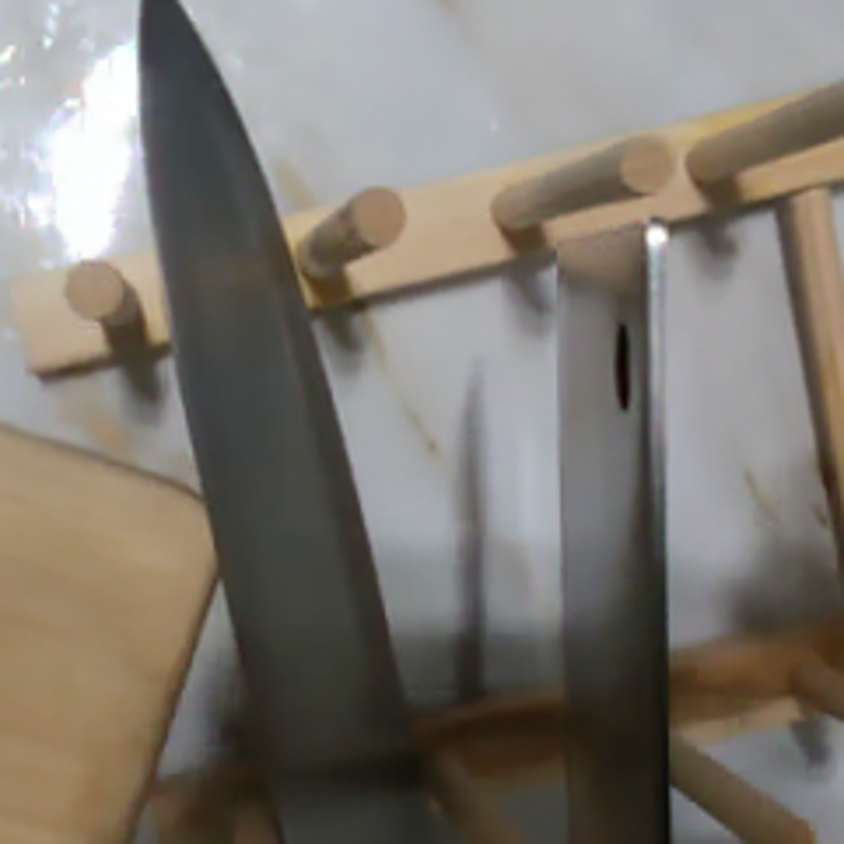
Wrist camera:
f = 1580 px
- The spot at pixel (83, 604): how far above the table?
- approx. 0.7 inches
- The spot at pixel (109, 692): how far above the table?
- approx. 0.7 inches
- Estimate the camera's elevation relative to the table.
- approx. 13.8 inches
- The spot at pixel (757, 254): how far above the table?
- approx. 0.0 inches
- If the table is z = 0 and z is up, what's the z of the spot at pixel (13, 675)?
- approx. 0.7 inches
